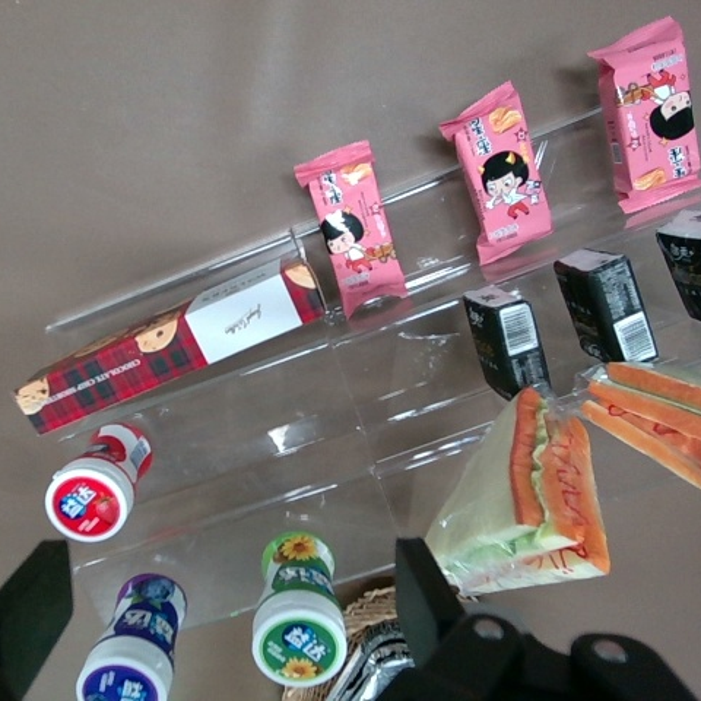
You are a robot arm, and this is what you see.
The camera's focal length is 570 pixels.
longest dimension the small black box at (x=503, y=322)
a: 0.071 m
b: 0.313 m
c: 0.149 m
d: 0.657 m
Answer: a: 0.071 m
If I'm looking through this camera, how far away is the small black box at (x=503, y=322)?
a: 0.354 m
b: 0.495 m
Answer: a: 0.354 m
